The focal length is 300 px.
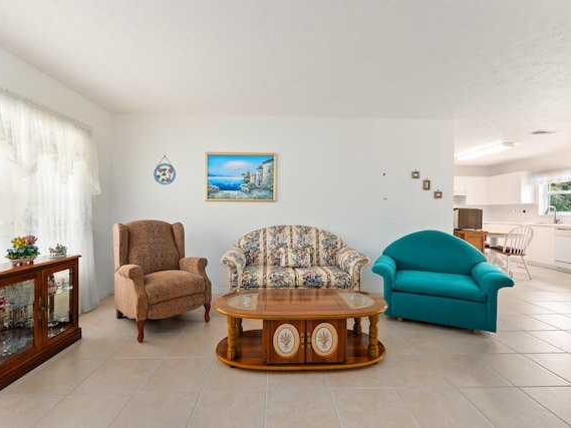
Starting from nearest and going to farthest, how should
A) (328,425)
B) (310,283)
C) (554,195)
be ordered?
(328,425) → (310,283) → (554,195)

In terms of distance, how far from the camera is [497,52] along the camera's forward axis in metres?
2.54

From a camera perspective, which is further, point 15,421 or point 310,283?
point 310,283

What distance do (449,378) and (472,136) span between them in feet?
14.8

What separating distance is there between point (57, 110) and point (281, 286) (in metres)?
3.06

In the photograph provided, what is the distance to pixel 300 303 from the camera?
2.38 meters

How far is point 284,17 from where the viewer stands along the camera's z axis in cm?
210

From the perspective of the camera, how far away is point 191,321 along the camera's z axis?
3221 millimetres

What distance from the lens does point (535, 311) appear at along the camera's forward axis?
356 cm

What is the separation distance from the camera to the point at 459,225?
564cm

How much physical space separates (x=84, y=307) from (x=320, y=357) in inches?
112

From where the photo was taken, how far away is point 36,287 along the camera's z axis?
2.26 meters

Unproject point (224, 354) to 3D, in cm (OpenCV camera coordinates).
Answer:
(-49, 111, 234)

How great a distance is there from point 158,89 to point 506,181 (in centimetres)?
814

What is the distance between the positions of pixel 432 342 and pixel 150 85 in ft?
12.7

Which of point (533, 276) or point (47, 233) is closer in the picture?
point (47, 233)

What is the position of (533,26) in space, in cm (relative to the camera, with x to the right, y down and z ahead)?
(181, -137, 218)

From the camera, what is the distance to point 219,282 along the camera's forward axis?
4288 mm

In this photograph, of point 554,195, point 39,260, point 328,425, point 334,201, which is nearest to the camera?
point 328,425

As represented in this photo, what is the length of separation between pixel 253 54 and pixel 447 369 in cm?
299

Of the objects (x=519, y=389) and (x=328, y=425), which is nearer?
(x=328, y=425)

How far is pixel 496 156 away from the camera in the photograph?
699 cm

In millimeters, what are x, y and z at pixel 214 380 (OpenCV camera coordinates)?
(-500, 1166, 2072)
